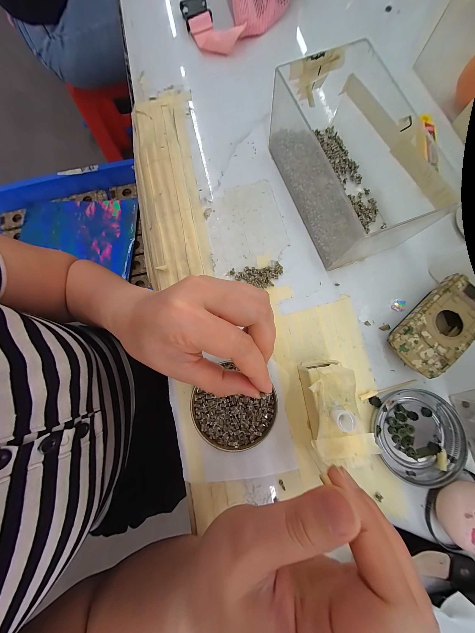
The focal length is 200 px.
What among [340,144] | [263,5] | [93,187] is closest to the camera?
[340,144]

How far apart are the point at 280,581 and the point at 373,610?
0.125ft

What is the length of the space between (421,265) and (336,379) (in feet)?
0.545

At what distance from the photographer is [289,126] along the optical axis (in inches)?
8.97

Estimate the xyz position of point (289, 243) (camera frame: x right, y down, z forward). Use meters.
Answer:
(0.058, -0.082, 0.226)

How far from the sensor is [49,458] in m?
0.155

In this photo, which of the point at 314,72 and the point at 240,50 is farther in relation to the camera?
the point at 240,50

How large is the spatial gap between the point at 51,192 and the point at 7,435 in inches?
26.51

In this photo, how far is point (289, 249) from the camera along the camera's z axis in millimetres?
225

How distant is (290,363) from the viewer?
203 millimetres

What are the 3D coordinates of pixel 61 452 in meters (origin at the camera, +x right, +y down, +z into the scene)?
(-0.142, 0.111, 0.163)

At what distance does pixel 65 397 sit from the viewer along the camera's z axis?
0.174 meters

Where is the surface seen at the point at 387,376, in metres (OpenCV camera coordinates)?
(0.149, 0.059, 0.199)

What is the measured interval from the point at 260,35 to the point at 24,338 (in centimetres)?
47.4

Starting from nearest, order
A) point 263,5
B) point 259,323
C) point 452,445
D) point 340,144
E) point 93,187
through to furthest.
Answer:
point 259,323 → point 452,445 → point 340,144 → point 263,5 → point 93,187

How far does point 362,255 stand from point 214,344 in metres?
0.201

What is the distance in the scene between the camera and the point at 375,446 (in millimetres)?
159

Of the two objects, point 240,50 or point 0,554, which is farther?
point 240,50

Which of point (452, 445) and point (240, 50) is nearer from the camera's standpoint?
point (452, 445)

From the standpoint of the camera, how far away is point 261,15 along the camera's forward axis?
0.277 m

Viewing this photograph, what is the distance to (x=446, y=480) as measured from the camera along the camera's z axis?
0.567 ft

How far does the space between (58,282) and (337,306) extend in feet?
1.020

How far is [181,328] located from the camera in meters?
0.108
